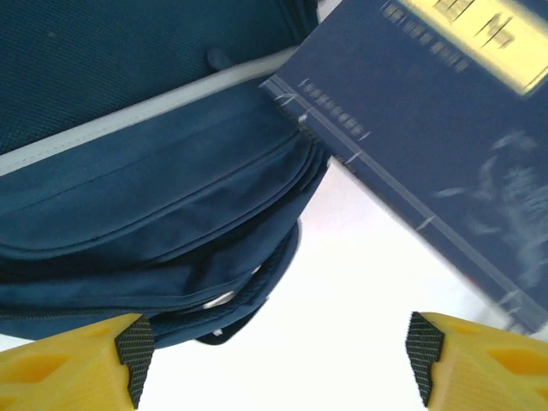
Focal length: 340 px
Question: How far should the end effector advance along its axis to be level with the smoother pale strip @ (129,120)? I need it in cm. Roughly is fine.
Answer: 12

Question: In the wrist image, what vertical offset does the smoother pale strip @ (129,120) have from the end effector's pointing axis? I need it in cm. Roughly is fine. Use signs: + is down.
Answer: -3

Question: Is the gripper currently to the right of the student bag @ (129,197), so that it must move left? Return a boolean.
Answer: True

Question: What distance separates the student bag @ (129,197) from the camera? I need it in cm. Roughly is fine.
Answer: 19

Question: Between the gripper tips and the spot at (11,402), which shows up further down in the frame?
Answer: The spot at (11,402)

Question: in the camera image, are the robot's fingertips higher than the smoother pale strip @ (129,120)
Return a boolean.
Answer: False

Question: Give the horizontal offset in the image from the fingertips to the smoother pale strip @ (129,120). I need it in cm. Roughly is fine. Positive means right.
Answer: -8

